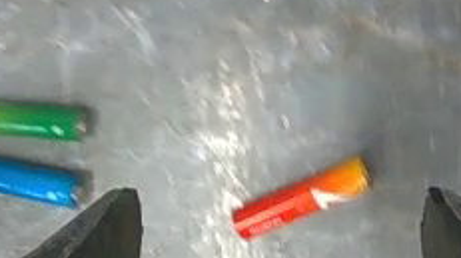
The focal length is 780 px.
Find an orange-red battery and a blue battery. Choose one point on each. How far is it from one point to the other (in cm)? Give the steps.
Orange-red battery: pixel (344, 183), depth ≈ 22.4 cm
Blue battery: pixel (34, 183), depth ≈ 24.5 cm
Gap in the image plane ≈ 9.6 cm
Depth gap = 24.5 − 22.4 = 2.1 cm
Straight-line distance = √(gap in the image plane² + depth gap²) = √(9.6² + 2.1²) = 9.8 cm
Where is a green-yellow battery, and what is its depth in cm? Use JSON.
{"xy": [16, 119], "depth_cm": 24.4}
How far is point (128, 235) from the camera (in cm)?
13.7
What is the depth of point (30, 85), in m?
0.252
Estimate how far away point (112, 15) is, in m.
0.244
